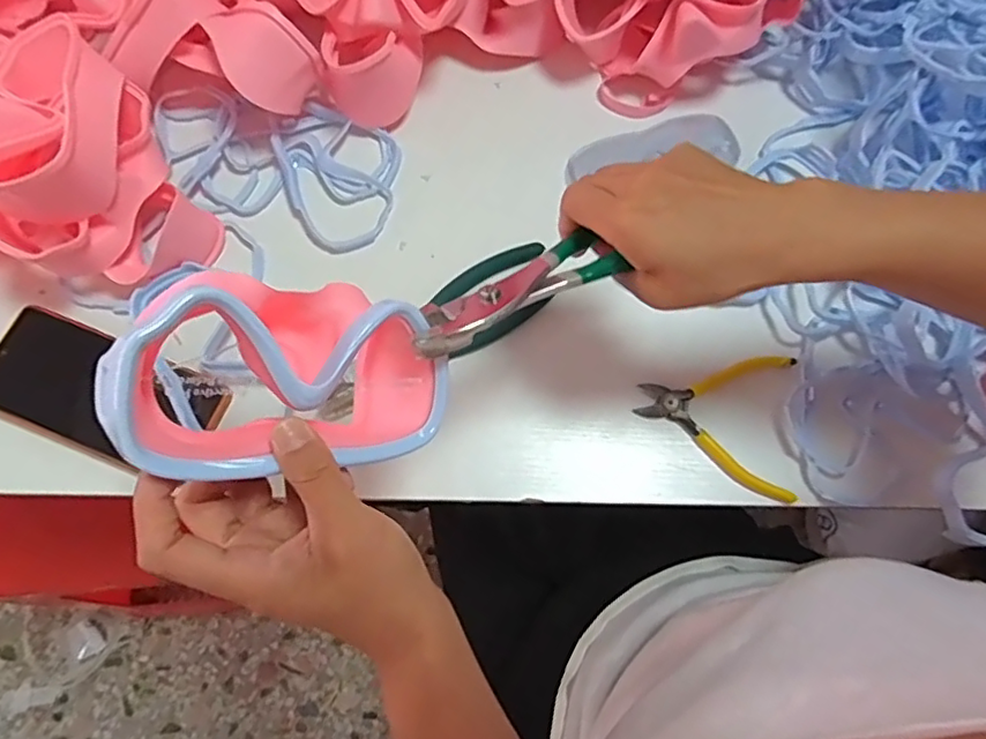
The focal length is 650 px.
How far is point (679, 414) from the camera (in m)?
0.47
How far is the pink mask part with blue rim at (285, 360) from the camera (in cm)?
29.3
